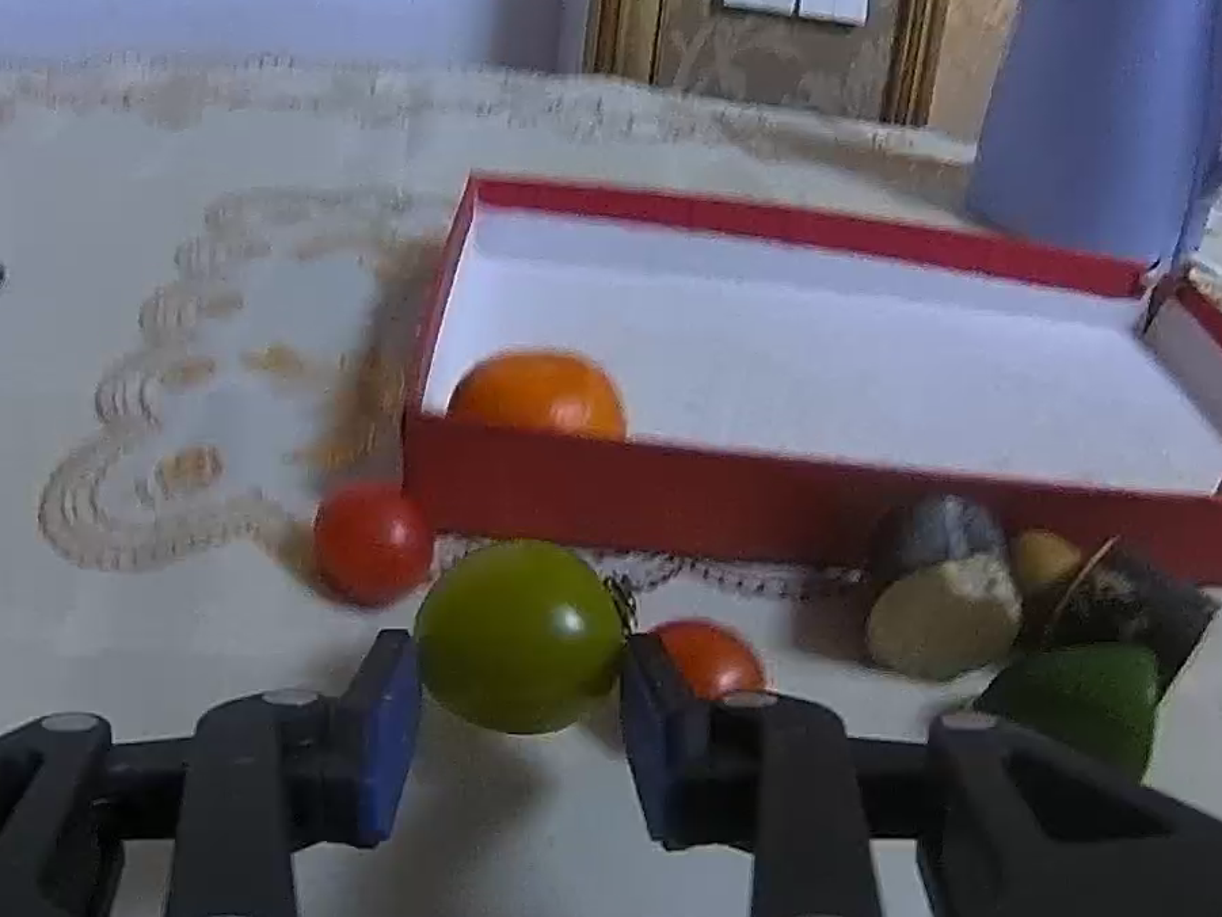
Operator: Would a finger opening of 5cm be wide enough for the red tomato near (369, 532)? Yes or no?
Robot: yes
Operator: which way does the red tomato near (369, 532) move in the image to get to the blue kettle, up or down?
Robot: up
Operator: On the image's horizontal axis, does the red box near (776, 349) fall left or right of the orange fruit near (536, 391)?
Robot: right
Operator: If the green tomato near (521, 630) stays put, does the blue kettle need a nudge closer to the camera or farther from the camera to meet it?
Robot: closer
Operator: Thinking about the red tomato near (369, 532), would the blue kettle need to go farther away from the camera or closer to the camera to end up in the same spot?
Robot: closer
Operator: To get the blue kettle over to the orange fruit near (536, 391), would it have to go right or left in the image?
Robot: left
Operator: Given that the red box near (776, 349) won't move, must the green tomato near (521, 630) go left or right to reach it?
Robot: right
